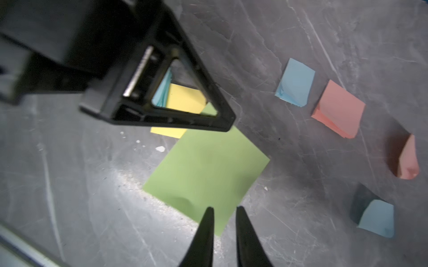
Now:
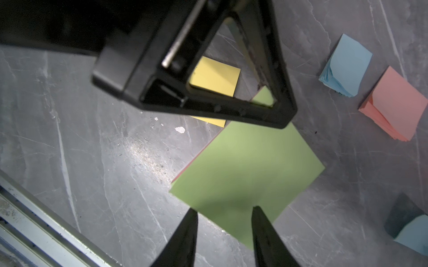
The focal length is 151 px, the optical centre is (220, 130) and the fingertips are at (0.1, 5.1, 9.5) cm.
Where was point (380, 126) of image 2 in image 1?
[330, 128]
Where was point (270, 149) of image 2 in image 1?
[223, 151]
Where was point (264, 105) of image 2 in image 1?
[209, 115]
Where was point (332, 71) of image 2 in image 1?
[282, 87]
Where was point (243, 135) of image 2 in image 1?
[199, 141]
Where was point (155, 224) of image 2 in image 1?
[141, 242]
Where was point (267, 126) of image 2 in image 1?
[213, 131]
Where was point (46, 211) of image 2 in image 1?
[30, 243]
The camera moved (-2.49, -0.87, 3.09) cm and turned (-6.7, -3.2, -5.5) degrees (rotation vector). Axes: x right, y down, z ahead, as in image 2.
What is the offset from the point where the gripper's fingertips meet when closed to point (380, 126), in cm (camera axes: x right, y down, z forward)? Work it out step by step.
Same point in image 1: (330, 128)
Lens distortion: small
Corrected for the turn = (330, 128) rotated by (6.7, 3.2, 5.5) degrees = (345, 121)
Disparity in x = 345 − 380 = -35 px
Pixels from centre = 345 − 220 = 125 px
Depth = (focal length × move right − pixels from centre × move ahead) ÷ disparity = (151 × (-2.49) − 125 × 3.09) ÷ (-35) = (-375.99 − 386.25) ÷ (-35) = -762.24 ÷ (-35) = 21.8 cm
Right of the camera = (x − centre x) × depth ÷ focal length = (380 − 220) × 21.8 ÷ 151 = 23.1 cm
Down from the camera = (y − centre y) × depth ÷ focal length = (126 − 130) × 21.8 ÷ 151 = -0.6 cm
From the fingertips = (right, down, depth) − fingertips = (23.1, -0.6, 21.8) − (0.1, 5.1, 9.5) = (23.0, -5.7, 12.3) cm
Between the fingers? no
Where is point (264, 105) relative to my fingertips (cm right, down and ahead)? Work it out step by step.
Same point in image 1: (209, 115)
Lens distortion: small
Corrected for the turn = (209, 115) rotated by (6.7, 3.2, 5.5) degrees = (220, 96)
Disparity in x = 220 − 264 = -44 px
Pixels from centre = 220 − 220 = 0 px
Depth = (focal length × move right − pixels from centre × move ahead) ÷ disparity = (151 × (-2.49) − 0 × 3.09) ÷ (-44) = (-375.99 − 0) ÷ (-44) = -375.99 ÷ (-44) = 8.5 cm
Right of the camera = (x − centre x) × depth ÷ focal length = (264 − 220) × 8.5 ÷ 151 = 2.5 cm
Down from the camera = (y − centre y) × depth ÷ focal length = (105 − 130) × 8.5 ÷ 151 = -1.4 cm
From the fingertips = (right, down, depth) − fingertips = (2.5, -1.4, 8.5) − (0.1, 5.1, 9.5) = (2.4, -6.5, -1.0) cm
Between the fingers? no
